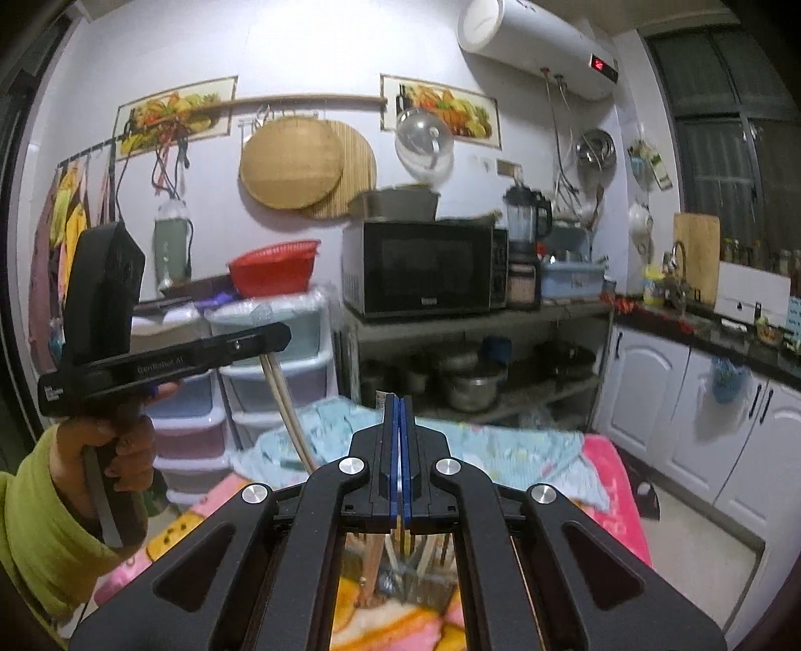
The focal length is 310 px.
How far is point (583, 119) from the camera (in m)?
1.263
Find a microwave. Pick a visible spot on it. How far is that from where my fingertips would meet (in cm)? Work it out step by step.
Where the fingertips would meet: pixel (400, 413), depth ≈ 12.9 cm
Microwave: pixel (399, 267), depth ≈ 82.4 cm
Forward = object depth - fingertip depth = 82.4 - 12.9 = 69.5 cm
Right of the fingertips ≈ 0.3 cm
Down from the fingertips ≈ -20.2 cm
Distance = √(forward² + right² + down²) = √(69.5² + 0.3² + (-20.2)²) = 72.4 cm
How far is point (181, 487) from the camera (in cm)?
80.5
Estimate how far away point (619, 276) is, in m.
1.351
